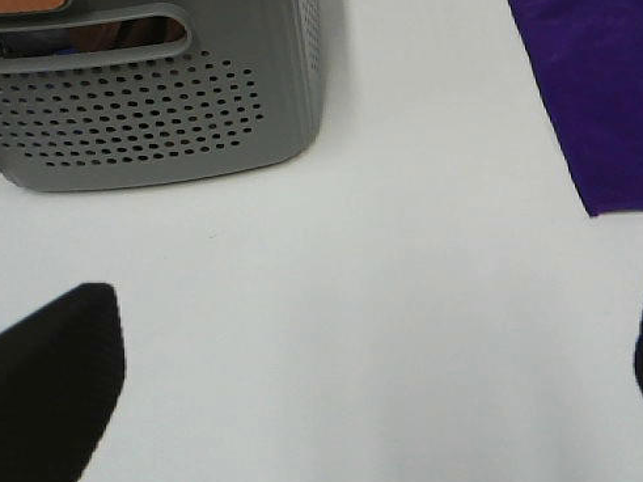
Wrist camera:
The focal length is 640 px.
In the photo, the basket at (x=149, y=83) is found to the left of the gripper.
The along-axis distance from the fingertips to the basket at (x=149, y=83) works out to 28.5 cm.
